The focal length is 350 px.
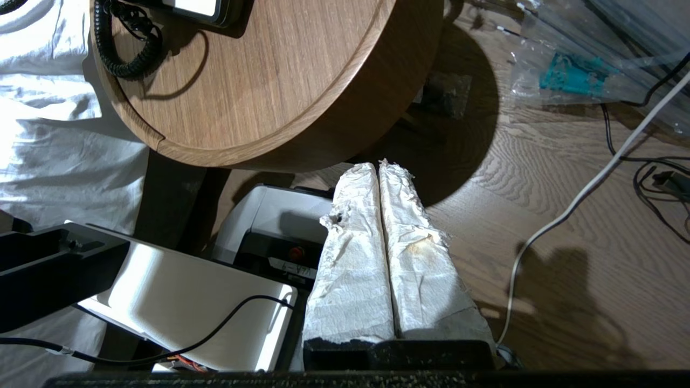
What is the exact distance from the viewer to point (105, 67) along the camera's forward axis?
0.414m

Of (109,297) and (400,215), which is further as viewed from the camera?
(109,297)

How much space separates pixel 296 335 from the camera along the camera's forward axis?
1.577 ft

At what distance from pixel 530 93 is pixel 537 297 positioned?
44.0 centimetres

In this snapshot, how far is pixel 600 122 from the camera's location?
693 mm

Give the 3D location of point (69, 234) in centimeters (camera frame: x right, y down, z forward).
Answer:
(-25.2, 3.8, 31.4)

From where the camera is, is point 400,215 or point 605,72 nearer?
point 400,215

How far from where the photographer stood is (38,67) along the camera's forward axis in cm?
53.4

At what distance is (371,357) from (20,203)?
79.4 centimetres

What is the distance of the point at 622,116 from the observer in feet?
2.244

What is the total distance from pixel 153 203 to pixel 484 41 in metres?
0.869

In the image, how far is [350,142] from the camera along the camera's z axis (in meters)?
0.379

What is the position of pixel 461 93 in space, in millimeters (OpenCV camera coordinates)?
(263, -229, 802)

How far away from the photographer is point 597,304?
71.2 centimetres

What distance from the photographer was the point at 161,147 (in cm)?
37.5

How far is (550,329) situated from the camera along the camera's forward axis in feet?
2.468

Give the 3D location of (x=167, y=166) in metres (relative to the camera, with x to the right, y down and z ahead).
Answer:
(-0.452, -0.065, 0.874)

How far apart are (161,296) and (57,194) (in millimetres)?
509

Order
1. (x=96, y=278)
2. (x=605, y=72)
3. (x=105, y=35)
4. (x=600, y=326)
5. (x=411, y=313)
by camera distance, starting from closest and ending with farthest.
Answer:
(x=411, y=313) → (x=96, y=278) → (x=105, y=35) → (x=605, y=72) → (x=600, y=326)

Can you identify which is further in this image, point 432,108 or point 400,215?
point 432,108

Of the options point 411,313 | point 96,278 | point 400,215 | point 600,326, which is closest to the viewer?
point 411,313

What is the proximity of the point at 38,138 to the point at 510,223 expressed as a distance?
0.929m

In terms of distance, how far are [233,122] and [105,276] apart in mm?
174
